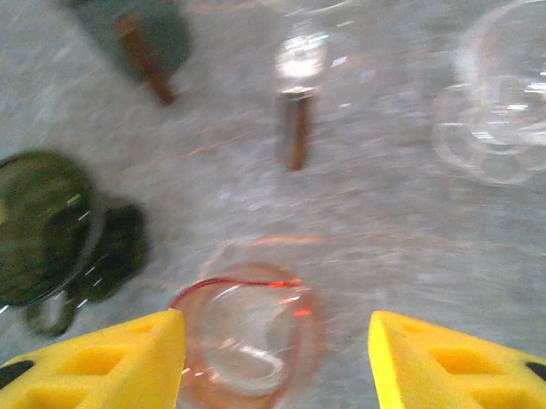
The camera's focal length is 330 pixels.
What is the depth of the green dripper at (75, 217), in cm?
22.0
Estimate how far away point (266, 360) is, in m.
0.247
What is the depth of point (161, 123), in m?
0.318
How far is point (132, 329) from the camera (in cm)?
7.8
